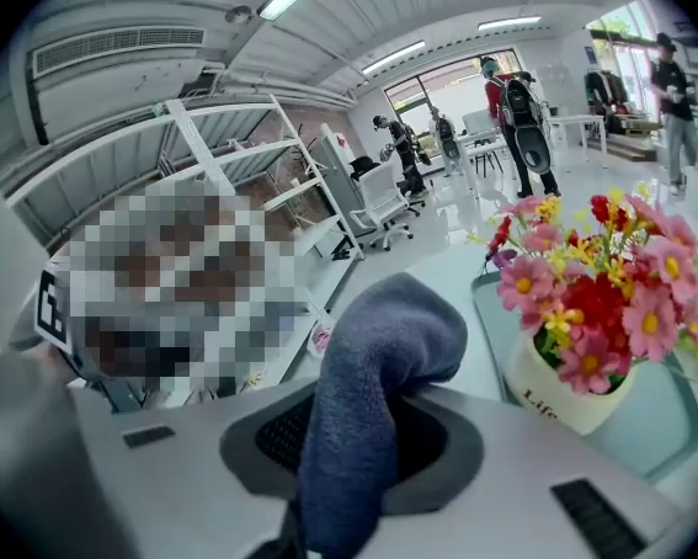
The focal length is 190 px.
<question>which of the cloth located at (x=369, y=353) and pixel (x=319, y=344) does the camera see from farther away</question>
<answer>pixel (x=319, y=344)</answer>
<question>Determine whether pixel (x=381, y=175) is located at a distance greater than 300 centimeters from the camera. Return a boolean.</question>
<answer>false</answer>
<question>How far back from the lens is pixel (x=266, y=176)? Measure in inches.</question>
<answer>71.8 inches</answer>
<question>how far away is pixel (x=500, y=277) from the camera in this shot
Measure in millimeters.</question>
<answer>264 millimeters</answer>
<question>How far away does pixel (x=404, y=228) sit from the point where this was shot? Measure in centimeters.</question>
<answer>219.1 centimeters</answer>
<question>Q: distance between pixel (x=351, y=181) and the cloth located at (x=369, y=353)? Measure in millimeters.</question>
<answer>2576 millimeters</answer>
